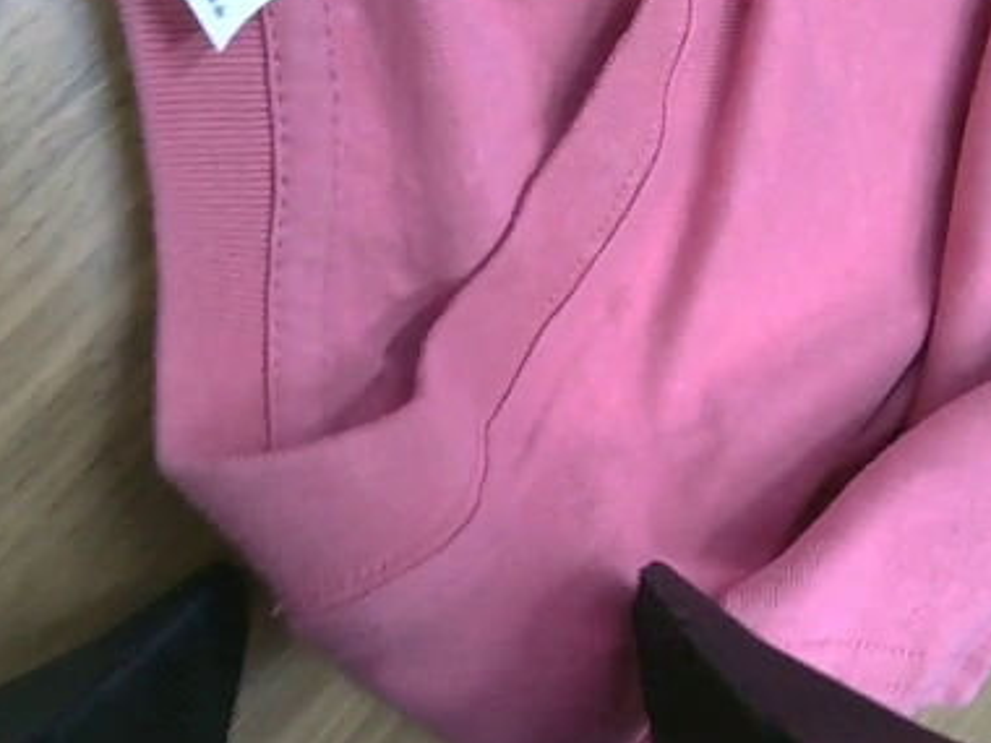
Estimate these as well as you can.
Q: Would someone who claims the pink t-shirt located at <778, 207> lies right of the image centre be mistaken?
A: No
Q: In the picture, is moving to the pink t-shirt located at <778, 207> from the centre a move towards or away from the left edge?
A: Away from
